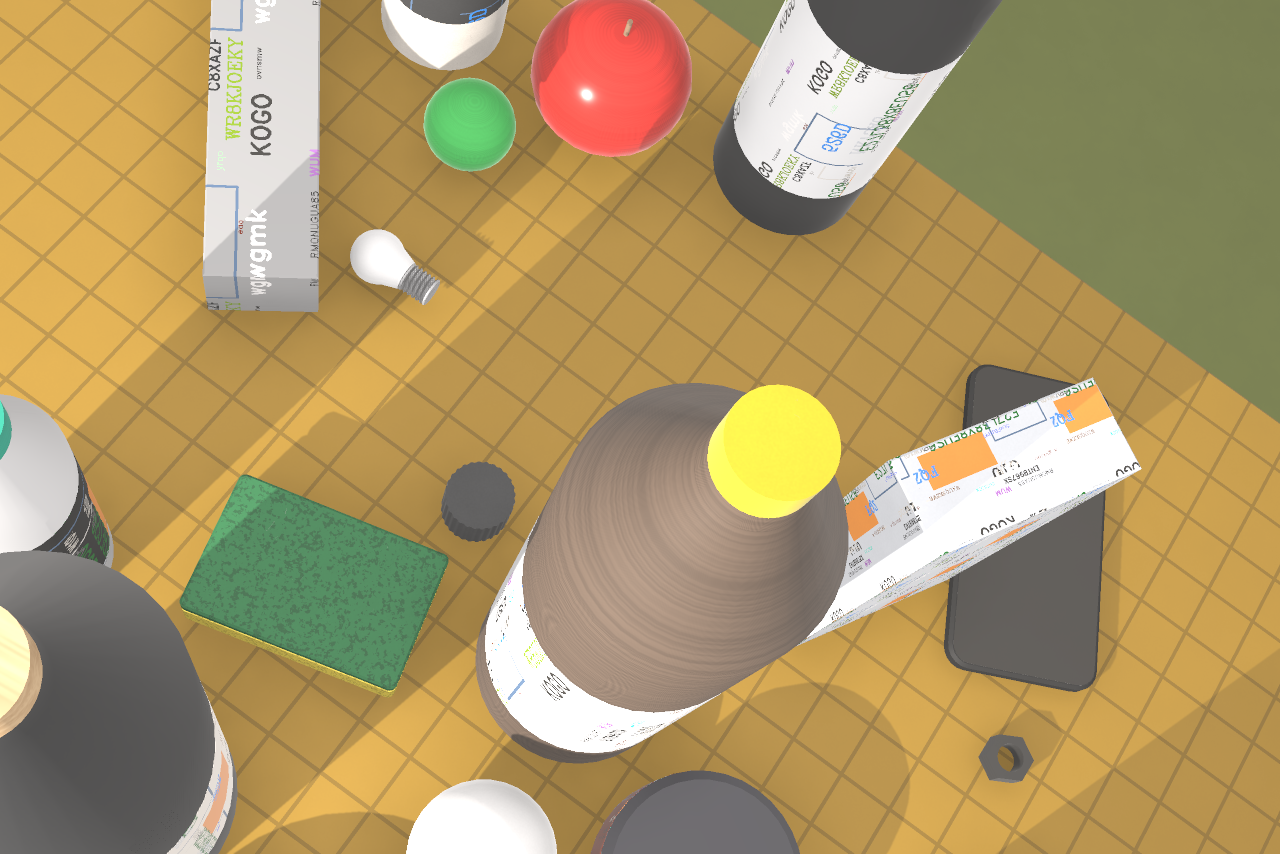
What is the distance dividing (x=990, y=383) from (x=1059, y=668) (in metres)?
0.139

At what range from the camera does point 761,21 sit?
1648 millimetres

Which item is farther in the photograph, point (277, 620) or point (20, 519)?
point (277, 620)

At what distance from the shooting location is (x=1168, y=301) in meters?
1.639

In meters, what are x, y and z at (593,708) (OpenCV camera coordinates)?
(-0.016, 0.096, 0.517)

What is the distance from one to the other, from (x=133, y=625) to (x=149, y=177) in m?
0.358

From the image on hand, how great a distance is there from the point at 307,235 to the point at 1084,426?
33.3 centimetres

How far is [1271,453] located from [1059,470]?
28.8cm

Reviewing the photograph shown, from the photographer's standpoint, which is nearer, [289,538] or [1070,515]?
[289,538]

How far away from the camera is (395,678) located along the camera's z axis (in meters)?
0.618

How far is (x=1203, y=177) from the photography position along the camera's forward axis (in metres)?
1.701

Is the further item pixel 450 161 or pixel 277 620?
pixel 450 161

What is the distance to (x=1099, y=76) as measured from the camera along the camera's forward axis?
67.58 inches

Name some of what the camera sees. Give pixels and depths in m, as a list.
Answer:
- sponge [314, 585]: 0.623 m
- nut [1017, 752]: 0.682 m

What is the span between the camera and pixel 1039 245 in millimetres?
1629

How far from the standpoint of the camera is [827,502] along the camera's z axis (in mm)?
420

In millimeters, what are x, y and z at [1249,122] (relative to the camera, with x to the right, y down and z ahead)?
(697, -348, 1739)

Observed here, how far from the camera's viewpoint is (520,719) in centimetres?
60.2
